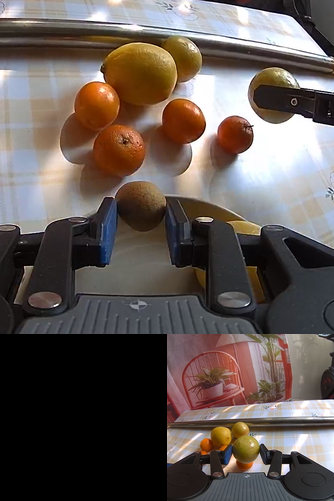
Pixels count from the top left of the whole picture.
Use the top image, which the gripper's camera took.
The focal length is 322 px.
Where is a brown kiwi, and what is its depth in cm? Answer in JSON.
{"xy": [140, 204], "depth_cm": 14.4}
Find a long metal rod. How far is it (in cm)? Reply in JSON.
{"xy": [59, 32], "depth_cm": 28.7}
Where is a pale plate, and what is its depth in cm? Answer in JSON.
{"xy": [209, 207], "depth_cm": 21.4}
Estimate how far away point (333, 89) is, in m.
0.465
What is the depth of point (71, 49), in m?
0.311
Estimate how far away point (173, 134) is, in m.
0.269
